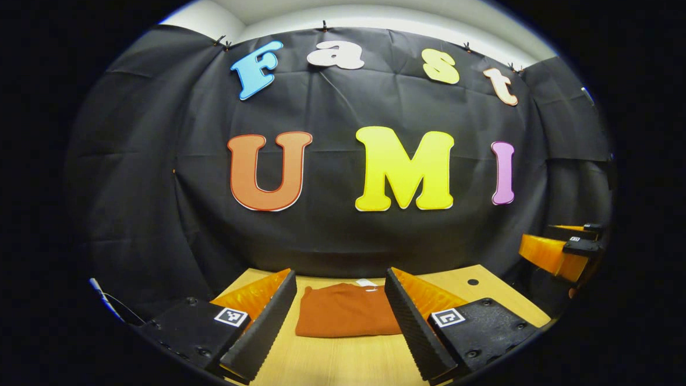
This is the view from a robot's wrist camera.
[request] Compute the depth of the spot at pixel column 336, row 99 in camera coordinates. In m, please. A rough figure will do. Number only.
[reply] 0.63
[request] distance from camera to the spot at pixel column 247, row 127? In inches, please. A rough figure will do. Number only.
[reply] 25
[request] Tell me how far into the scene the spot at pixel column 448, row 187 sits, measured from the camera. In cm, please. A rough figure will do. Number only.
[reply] 65
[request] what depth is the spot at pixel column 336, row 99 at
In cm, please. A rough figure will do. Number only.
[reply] 63
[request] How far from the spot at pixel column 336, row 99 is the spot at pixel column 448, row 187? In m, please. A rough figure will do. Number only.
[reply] 0.58
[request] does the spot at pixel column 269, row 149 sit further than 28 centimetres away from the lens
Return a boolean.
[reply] true
